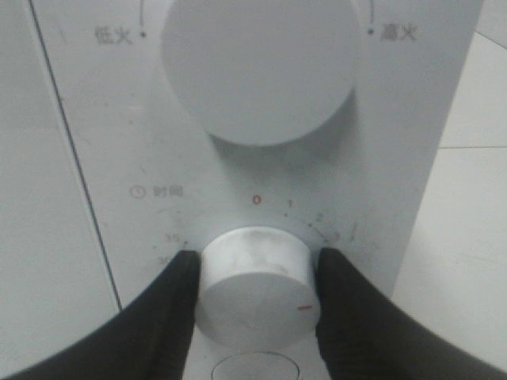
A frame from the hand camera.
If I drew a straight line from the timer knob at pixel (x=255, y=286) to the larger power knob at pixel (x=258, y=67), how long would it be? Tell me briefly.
Approximately 2.4 inches.
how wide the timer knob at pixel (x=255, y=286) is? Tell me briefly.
Probably around 1.2 inches.
